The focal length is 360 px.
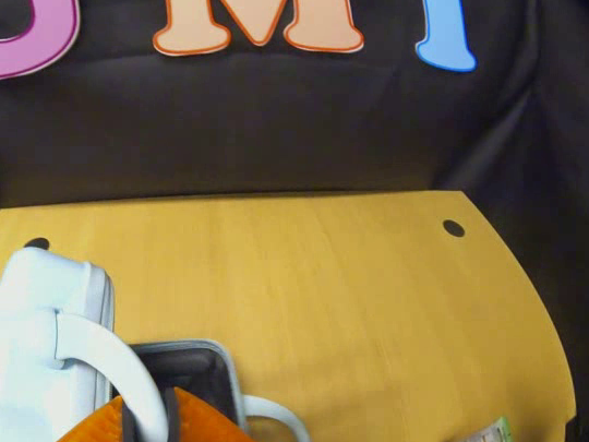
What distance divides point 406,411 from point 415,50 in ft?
2.025

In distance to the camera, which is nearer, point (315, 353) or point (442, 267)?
point (315, 353)

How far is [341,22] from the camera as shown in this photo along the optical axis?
1.525 feet

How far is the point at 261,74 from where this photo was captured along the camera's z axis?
1.641 ft

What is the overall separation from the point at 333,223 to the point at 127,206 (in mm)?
392

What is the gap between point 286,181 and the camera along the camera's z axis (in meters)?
0.685

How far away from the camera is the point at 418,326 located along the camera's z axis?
502 mm

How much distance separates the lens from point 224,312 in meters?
0.461

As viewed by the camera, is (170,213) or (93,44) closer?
(93,44)

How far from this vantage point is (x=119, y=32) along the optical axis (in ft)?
1.242

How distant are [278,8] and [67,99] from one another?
36.1cm

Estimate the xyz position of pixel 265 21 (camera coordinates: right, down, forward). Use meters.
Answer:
(-0.009, -0.326, 0.436)

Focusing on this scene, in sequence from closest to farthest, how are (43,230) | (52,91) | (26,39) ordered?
(26,39) < (52,91) < (43,230)

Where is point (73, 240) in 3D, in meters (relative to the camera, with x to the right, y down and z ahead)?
(-0.376, 0.035, 0.511)

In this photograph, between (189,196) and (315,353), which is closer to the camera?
(315,353)

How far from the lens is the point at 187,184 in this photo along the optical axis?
627 millimetres

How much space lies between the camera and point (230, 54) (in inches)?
18.13

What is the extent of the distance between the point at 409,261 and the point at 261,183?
323 millimetres

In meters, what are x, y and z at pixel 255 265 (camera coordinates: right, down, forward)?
(-0.059, 0.079, 0.541)

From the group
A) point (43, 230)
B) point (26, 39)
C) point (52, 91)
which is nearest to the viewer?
point (26, 39)

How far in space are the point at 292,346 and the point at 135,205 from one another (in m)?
0.412

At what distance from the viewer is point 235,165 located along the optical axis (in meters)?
0.622

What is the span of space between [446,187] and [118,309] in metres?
0.775
